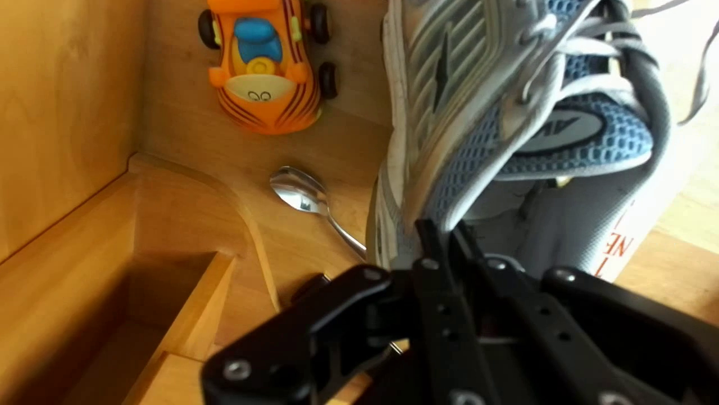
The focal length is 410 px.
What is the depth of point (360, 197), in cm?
40.1
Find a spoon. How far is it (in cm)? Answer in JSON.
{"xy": [295, 186], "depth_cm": 37.9}
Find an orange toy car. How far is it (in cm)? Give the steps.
Pixel: (271, 89)
Opposite edges: (215, 67), (335, 67)
Size in pixels = 335 - 215 = 120 px
Real size: about 9.1 cm
Depth = focal length * real size / size in pixels = 410 * 9.1 / 120 = 31.1 cm
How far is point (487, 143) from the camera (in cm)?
15.0
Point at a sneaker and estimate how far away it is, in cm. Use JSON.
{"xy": [530, 151], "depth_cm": 16.1}
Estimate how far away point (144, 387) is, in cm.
27.8
